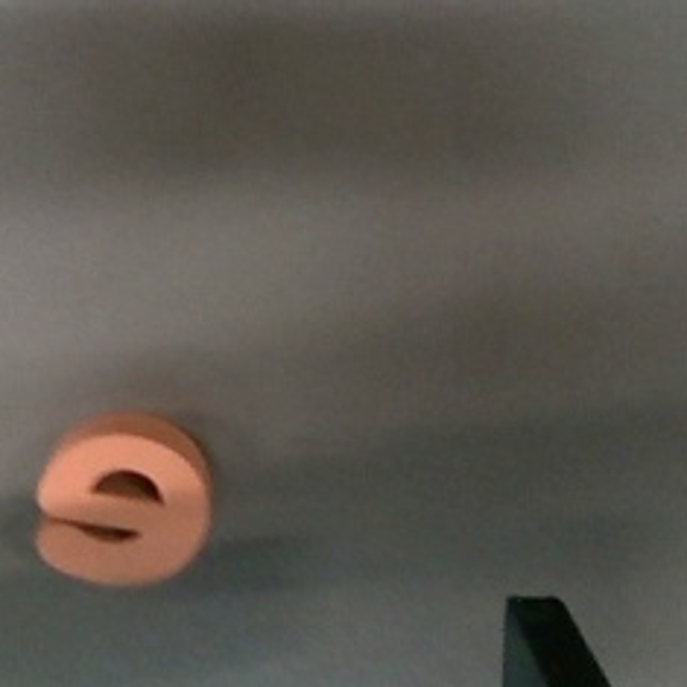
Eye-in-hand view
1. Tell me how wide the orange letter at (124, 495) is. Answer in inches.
Approximately 1.0 in.
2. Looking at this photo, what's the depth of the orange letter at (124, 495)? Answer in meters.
Approximately 0.168 m.
